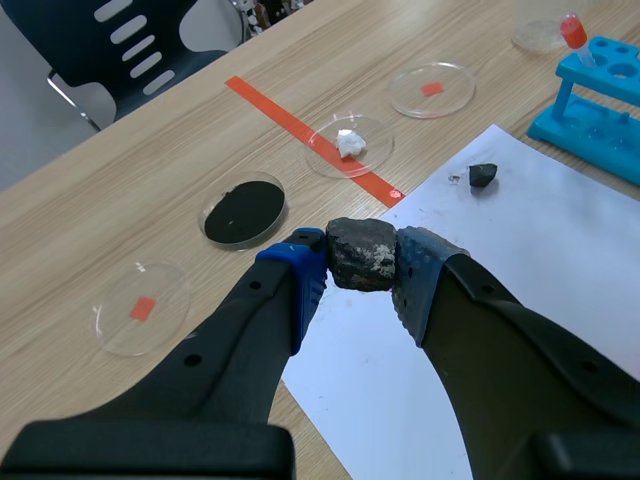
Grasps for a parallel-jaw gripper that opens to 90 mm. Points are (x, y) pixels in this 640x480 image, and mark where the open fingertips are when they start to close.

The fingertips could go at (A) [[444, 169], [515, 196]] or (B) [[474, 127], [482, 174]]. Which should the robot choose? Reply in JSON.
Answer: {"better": "A", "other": "finger_hits_object"}

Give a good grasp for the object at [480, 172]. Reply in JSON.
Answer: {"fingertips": [[439, 183], [526, 178]]}

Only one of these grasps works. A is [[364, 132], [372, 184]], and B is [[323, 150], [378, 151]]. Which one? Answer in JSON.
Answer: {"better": "B", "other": "slips"}

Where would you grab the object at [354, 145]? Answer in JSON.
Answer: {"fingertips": [[328, 150], [375, 140]]}

